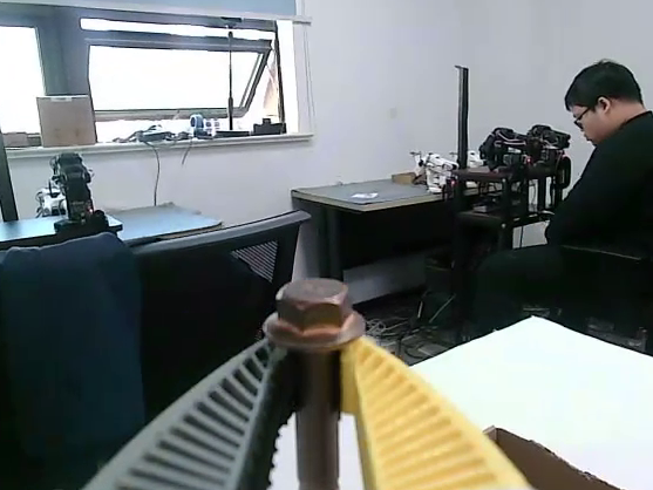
Operator: Need to know how much deeper the surface at column 394, row 260 is than the surface at column 328, row 190. Answer in metres. Round it.
Robot: 0.5 m
Operator: Okay, the surface at column 531, row 77 versus the surface at column 150, row 315: which one's closer to the camera?
Robot: the surface at column 150, row 315
Operator: How far does the surface at column 140, row 22 lie from the point of view of this shot (metres)? Round it.
Robot: 2.3 m
Operator: depth of the surface at column 473, row 69
Answer in metres. Round it.
Robot: 3.3 m
Operator: Distance from the surface at column 531, row 77 to the surface at column 140, row 22 (metres)? Round it.
Robot: 2.1 m
